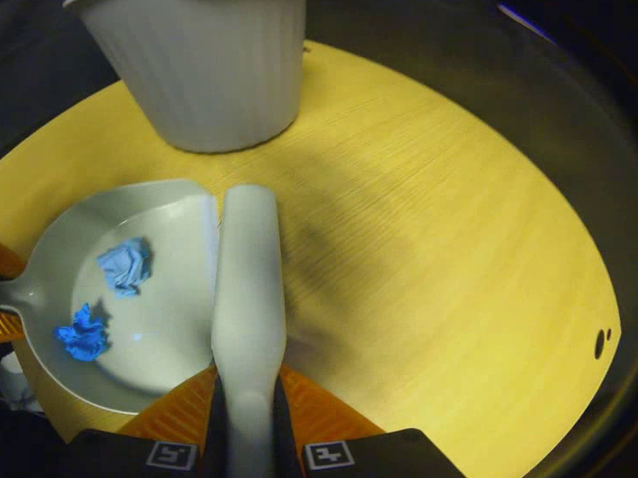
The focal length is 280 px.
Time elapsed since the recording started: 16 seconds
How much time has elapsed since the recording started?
16 seconds have elapsed since the recording started.
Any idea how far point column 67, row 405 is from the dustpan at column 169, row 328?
0.163 m
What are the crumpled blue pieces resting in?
the pale dustpan
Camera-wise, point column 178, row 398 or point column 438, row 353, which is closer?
point column 178, row 398
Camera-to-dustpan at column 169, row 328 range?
0.180 m
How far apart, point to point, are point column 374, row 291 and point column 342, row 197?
0.098 m
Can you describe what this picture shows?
A gripper with orange fingers holds a pale handled tool over a round yellow surface, beside a dustpan holding two crumpled blue pieces and near a white bin.
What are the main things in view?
dustpan, crumpled blue pieces, white bin, pale handle, gripper, yellow round surface
